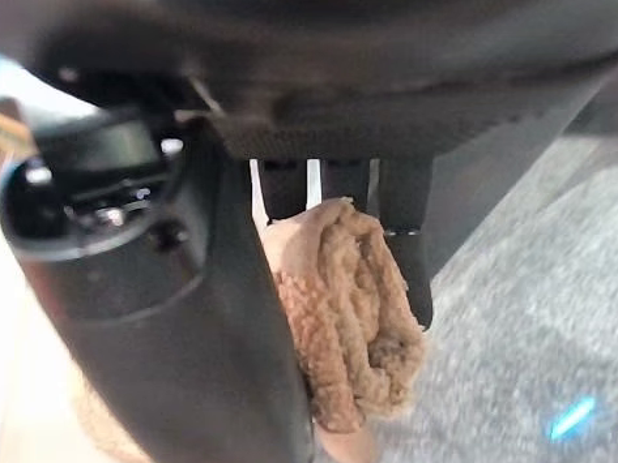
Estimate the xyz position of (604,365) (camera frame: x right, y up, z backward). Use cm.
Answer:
(30.3, -13.8, -39.6)

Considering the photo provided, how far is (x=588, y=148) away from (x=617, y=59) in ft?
1.735

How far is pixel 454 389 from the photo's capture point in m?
0.472

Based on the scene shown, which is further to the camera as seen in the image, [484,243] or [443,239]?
[484,243]

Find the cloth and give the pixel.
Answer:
(353, 321)

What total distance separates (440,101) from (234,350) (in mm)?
57

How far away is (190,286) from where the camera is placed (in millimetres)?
64

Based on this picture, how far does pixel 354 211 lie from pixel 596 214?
47.5 centimetres

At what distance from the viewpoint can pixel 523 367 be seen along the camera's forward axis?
0.438 m

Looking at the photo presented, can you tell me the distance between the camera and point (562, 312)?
0.438 metres

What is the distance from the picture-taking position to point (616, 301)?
1.357 ft

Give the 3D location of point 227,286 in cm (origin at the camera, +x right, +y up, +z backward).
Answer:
(-1.5, -1.0, -7.0)

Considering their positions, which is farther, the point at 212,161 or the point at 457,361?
the point at 457,361

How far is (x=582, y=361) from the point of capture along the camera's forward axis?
408 millimetres

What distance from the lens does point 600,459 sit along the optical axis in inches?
14.39

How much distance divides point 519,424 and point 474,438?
0.169 ft

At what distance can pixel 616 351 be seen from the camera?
39.6 cm

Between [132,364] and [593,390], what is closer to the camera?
[132,364]
